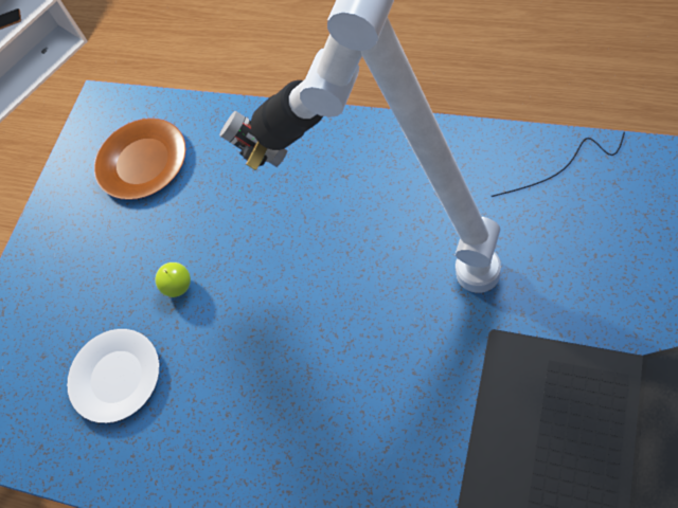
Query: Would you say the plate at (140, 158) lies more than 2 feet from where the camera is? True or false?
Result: true
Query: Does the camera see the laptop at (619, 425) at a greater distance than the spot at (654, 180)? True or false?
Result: false
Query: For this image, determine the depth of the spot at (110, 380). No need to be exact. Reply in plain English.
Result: The spot at (110, 380) sits 4 feet from the camera.
